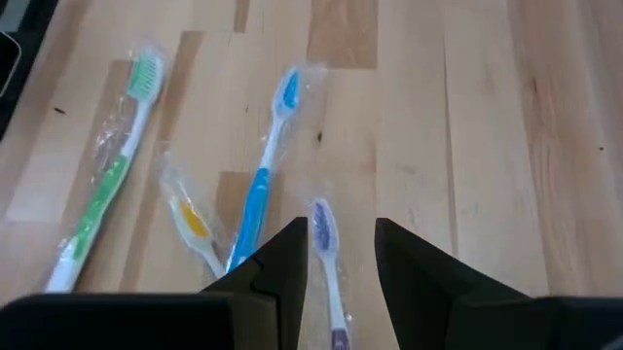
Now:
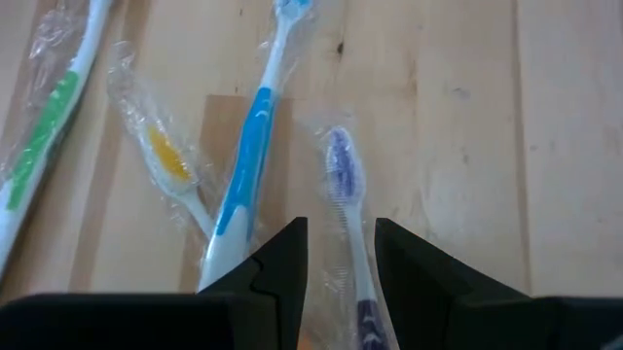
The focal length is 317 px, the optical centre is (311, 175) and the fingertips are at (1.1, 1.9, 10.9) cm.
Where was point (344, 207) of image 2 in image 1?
[323, 258]
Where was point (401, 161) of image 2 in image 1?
[365, 223]
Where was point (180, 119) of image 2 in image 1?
[201, 191]
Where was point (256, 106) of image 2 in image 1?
[256, 181]
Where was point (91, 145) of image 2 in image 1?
[134, 210]
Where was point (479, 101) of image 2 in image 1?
[422, 175]
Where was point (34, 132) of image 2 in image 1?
[94, 201]
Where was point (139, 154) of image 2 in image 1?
[170, 218]
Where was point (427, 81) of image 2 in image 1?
[384, 160]
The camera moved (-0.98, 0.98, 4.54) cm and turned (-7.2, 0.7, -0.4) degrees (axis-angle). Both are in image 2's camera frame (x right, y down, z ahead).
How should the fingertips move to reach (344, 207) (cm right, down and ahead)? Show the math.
In image 1: (323, 258)
Lens distortion: small
With the camera's turn undone = (323, 258) rotated by (7.2, -0.7, 0.4) degrees = (318, 217)
Shift in x = 318 - 344 = -26 px
Pixels from centre = 318 - 311 = 7 px
Depth = (focal length * move right - pixels from centre * move ahead) / shift = (317 * (-0.98) - 7 * 4.54) / (-26) = (-310.66 - 31.78) / (-26) = -342.44 / (-26) = 13.2 cm
Right of the camera = (x - centre x) * depth / focal length = (344 - 311) * 13.2 / 317 = 1.4 cm
Down from the camera = (y - centre y) * depth / focal length = (207 - 175) * 13.2 / 317 = 1.3 cm
Offset = (right, down, depth) - fingertips = (1.4, 1.3, 13.2) - (1.1, 1.9, 10.9) = (0.3, -0.6, 2.3) cm
Between the fingers? no
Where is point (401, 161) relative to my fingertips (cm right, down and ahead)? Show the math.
In image 1: (365, 223)
Lens distortion: small
With the camera's turn undone = (365, 223) rotated by (7.2, -0.7, 0.4) degrees = (360, 183)
Shift in x = 360 - 401 = -41 px
Pixels from centre = 360 - 311 = 49 px
Depth = (focal length * move right - pixels from centre * move ahead) / shift = (317 * (-0.98) - 49 * 4.54) / (-41) = (-310.66 - 222.46) / (-41) = -533.12 / (-41) = 13.0 cm
Right of the camera = (x - centre x) * depth / focal length = (401 - 311) * 13.0 / 317 = 3.7 cm
Down from the camera = (y - centre y) * depth / focal length = (161 - 175) * 13.0 / 317 = -0.6 cm
Offset = (right, down, depth) - fingertips = (3.7, -0.6, 13.0) - (1.1, 1.9, 10.9) = (2.6, -2.5, 2.1) cm
Between the fingers? no
